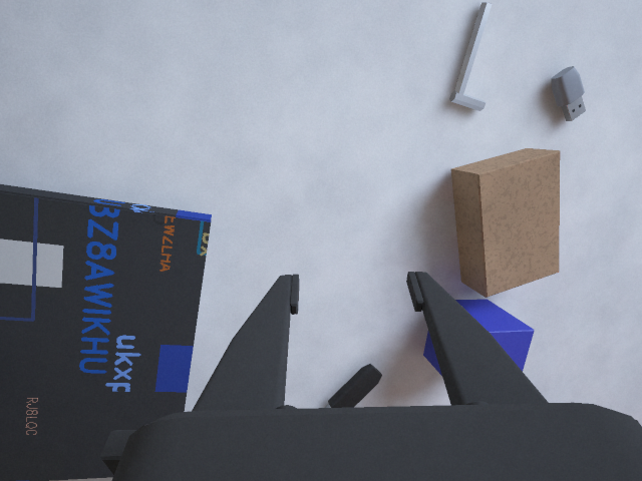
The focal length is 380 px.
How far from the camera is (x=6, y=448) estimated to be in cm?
20.3

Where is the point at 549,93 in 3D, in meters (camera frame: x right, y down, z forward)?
(0.145, -0.093, 0.241)

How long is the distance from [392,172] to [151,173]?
135 mm

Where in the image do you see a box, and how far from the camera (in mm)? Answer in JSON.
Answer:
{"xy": [508, 219], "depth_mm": 227}

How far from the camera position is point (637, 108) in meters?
0.262

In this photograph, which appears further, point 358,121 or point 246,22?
point 358,121

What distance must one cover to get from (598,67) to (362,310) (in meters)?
0.219

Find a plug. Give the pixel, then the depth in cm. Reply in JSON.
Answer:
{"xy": [569, 92], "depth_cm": 23.3}

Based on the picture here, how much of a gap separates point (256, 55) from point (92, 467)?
24.8cm

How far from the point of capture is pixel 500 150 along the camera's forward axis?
244 millimetres

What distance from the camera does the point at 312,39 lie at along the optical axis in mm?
197

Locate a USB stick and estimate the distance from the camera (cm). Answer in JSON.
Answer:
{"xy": [355, 388], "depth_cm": 25.9}

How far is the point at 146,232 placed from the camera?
19.0 centimetres

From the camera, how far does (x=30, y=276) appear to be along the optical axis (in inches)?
7.17

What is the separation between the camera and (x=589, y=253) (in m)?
0.289

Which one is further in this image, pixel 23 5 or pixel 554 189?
pixel 554 189

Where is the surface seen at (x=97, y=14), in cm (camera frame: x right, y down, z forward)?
(-10.1, -10.2, 17.1)

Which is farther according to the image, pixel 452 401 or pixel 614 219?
pixel 614 219

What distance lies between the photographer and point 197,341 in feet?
0.748

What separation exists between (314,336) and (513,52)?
21.3 centimetres

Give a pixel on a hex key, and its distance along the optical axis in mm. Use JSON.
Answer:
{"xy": [469, 61], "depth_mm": 216}
